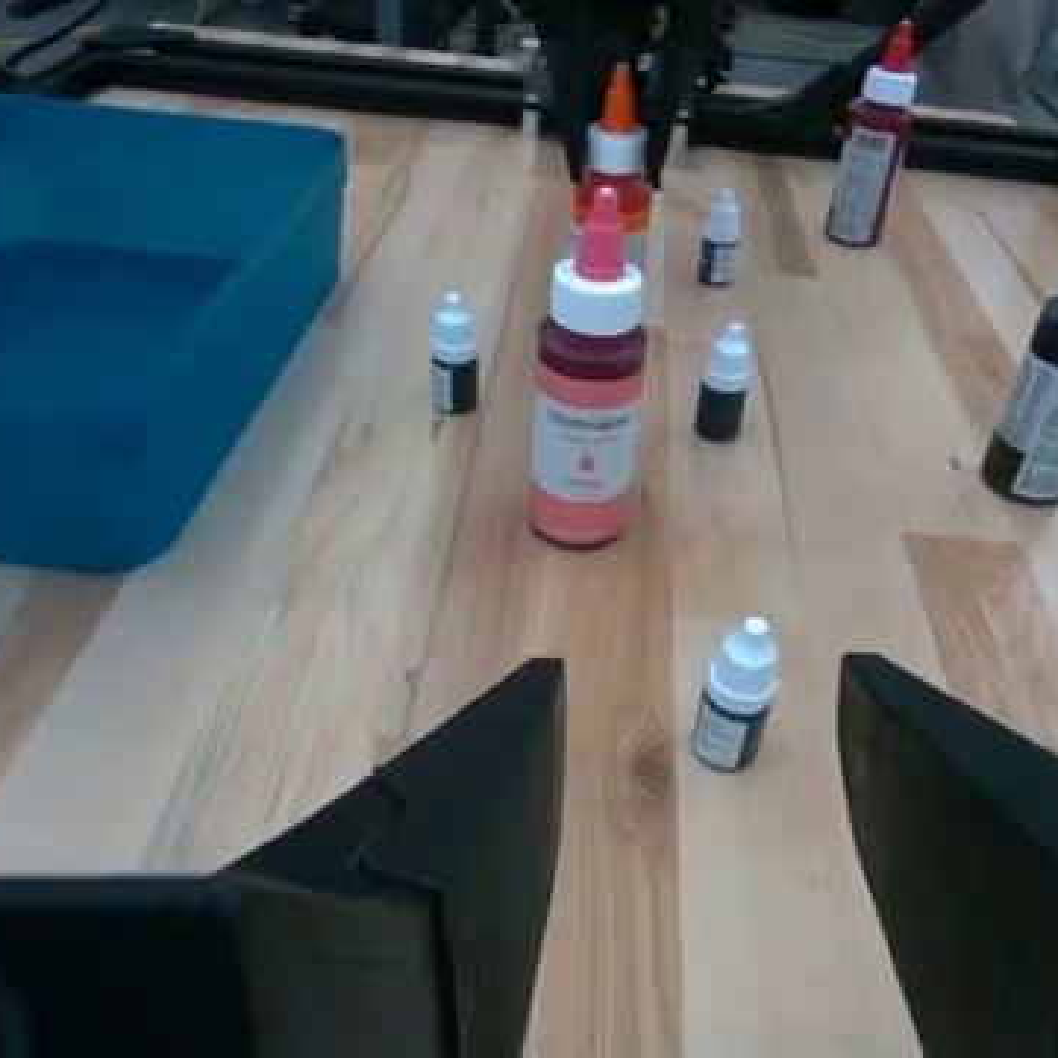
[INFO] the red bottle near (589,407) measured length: 4.7 in
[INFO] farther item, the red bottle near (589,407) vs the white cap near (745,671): the red bottle
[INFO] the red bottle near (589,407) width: 1.3 in
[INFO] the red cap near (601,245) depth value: 11.0 in
